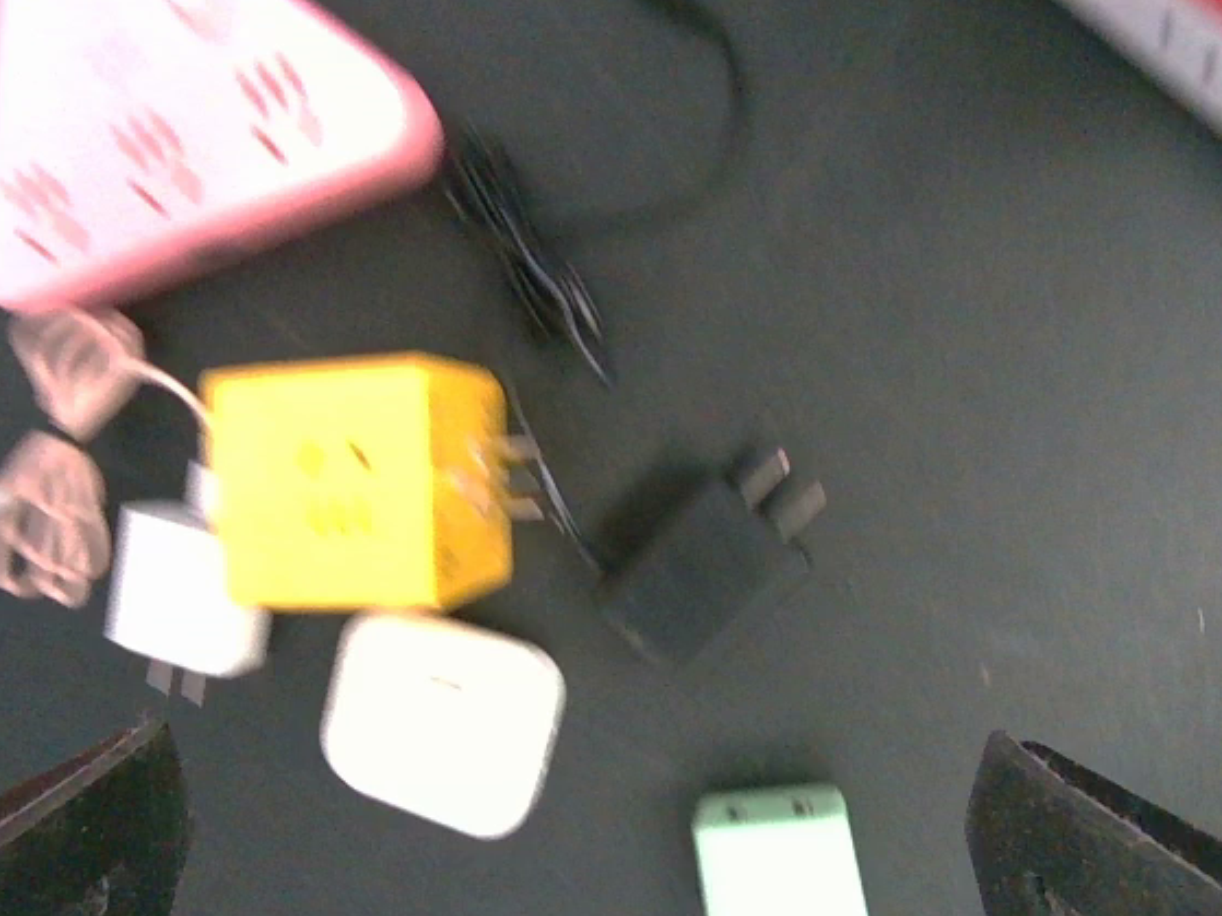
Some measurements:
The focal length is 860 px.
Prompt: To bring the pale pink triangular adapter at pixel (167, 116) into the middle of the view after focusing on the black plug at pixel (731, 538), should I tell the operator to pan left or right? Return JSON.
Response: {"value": "left"}

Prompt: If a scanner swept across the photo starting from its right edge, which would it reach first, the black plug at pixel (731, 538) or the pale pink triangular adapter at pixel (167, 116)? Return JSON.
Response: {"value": "the black plug"}

